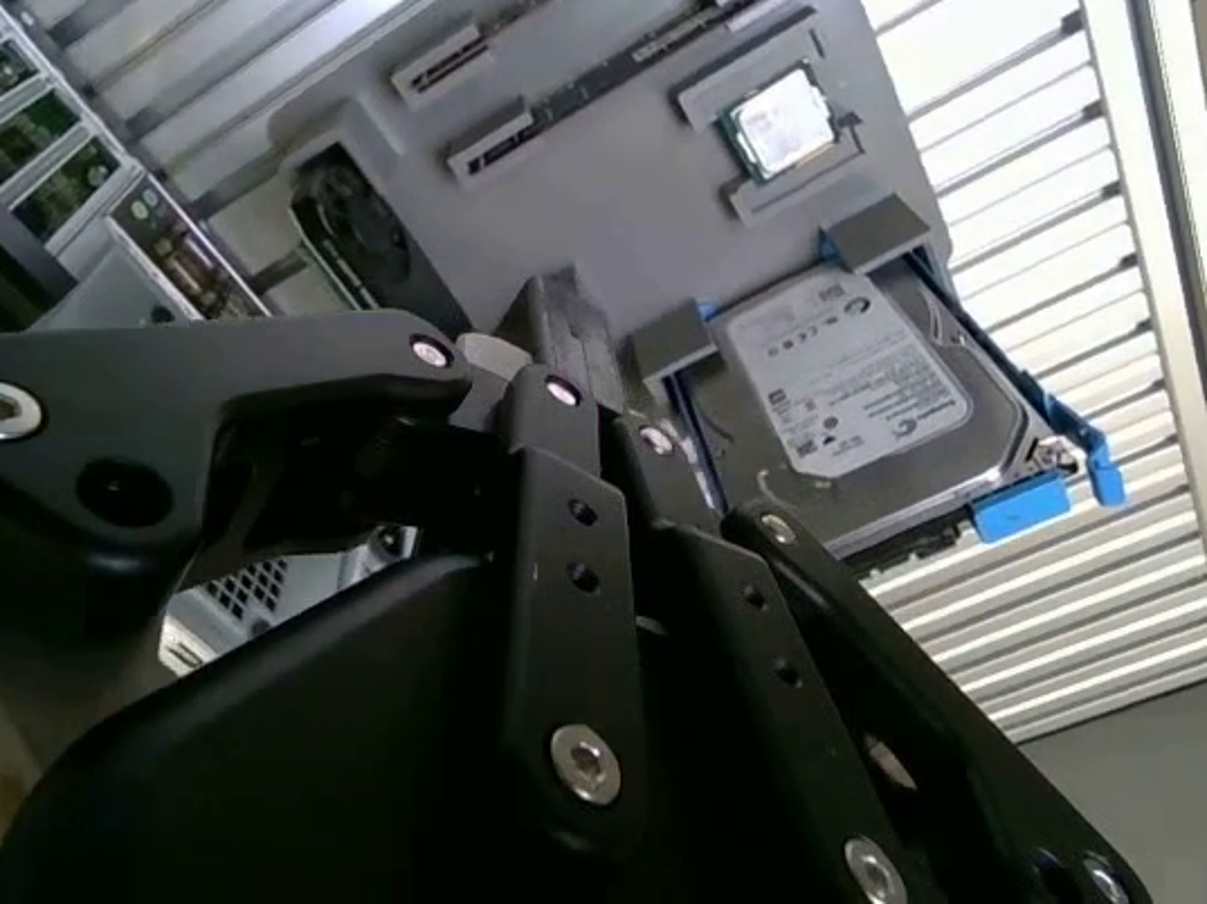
Width across the processor chip seen at (x=778, y=127), please. Round it.
Around 4cm, I'd say.

Give me the width of the hard drive seen at (x=855, y=408), please. Round it.
Probably around 10cm.

Report the point-to-point distance between the hard drive seen at (x=855, y=408) and the processor chip seen at (x=778, y=127). Round it.
Just about 11cm.

